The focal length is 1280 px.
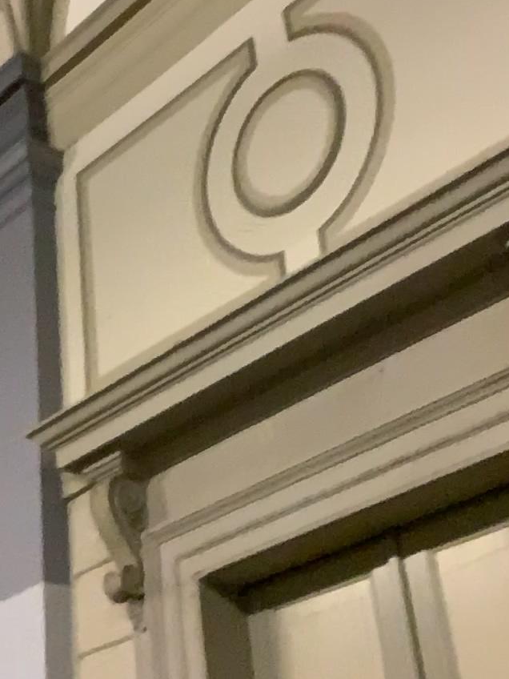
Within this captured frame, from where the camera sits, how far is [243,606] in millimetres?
4959

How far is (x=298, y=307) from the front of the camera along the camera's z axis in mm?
4402

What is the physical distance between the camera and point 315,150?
5.00 m

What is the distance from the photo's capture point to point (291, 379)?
4656 mm

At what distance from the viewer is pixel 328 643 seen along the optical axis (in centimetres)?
464

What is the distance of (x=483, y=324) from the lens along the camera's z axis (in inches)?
162

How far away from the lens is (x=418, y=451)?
167 inches

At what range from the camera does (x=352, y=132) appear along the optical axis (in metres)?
4.86
